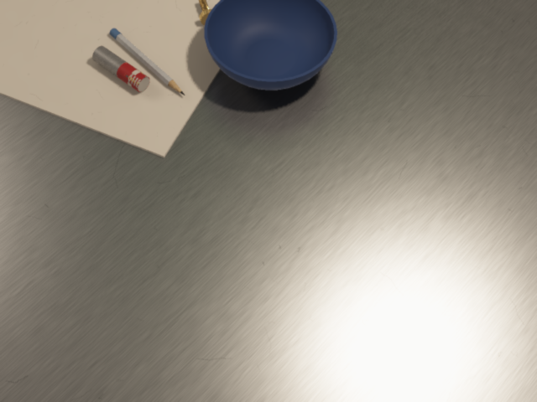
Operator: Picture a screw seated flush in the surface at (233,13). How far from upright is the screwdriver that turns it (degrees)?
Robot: 58
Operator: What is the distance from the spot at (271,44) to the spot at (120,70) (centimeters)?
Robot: 16.1
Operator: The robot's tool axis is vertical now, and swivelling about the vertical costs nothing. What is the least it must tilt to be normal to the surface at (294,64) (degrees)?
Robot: 2
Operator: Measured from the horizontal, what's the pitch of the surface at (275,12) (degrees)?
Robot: 49
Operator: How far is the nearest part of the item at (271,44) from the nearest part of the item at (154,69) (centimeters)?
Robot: 4.4
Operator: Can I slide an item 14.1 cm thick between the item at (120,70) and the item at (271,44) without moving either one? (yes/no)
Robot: No.
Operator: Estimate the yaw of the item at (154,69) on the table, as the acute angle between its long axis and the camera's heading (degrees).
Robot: 45
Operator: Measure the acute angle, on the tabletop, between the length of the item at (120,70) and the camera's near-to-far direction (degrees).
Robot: 52
